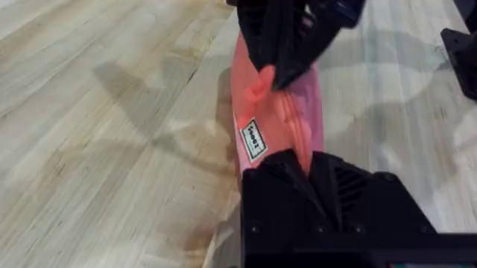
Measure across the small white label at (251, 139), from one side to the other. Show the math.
True size ≈ 2.7 cm
Edges: (246, 127), (259, 156)
Size in pixels = √((259 - 246)² + (156 - 127)²) = 32 px
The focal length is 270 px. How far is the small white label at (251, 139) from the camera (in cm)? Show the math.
Distance = focal length · true size / size in pixels = 270 · 2.7 / 32 = 22.8 cm
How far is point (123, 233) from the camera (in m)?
0.22
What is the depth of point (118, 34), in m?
0.37
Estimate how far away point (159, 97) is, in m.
0.31
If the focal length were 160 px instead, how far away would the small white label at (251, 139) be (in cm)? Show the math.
Distance = focal length · true size / size in pixels = 160 · 2.7 / 32 = 13.5 cm
